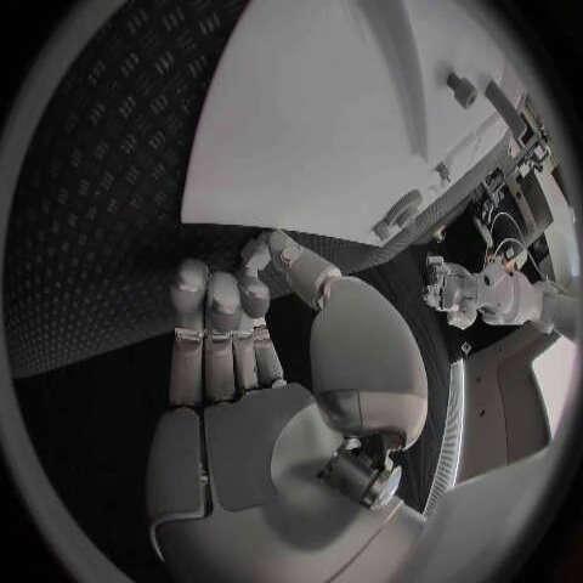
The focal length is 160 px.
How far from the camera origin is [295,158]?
7.5 centimetres

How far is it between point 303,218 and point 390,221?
0.477 feet

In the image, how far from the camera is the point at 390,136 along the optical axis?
0.078 m

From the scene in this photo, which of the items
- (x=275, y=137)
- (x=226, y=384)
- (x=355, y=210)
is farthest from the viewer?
(x=355, y=210)

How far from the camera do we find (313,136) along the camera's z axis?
6.7 cm

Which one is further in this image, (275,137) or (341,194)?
(341,194)

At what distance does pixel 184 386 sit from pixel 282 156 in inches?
4.30

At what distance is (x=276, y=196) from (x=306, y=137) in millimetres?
34

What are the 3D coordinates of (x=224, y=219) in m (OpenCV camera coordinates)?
(-0.037, -0.034, 0.090)

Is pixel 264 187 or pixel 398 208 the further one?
pixel 398 208

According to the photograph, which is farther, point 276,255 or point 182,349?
point 276,255

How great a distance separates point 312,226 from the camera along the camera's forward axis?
14.0cm

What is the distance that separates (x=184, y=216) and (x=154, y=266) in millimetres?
46

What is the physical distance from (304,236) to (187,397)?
14.6 centimetres

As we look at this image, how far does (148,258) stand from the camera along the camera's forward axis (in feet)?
0.277

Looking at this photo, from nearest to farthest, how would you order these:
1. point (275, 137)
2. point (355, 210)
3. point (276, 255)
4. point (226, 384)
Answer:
point (275, 137)
point (226, 384)
point (276, 255)
point (355, 210)

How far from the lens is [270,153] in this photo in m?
0.068

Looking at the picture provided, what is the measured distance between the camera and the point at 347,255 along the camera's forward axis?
29.2 centimetres

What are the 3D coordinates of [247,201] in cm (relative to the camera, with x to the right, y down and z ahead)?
(-2.3, -4.1, 8.7)

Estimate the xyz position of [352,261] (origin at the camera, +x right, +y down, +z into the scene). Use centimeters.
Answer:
(15.0, -5.3, 35.2)

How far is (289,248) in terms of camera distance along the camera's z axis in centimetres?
10.3

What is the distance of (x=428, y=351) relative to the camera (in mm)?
1285

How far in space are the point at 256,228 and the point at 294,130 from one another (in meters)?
0.067
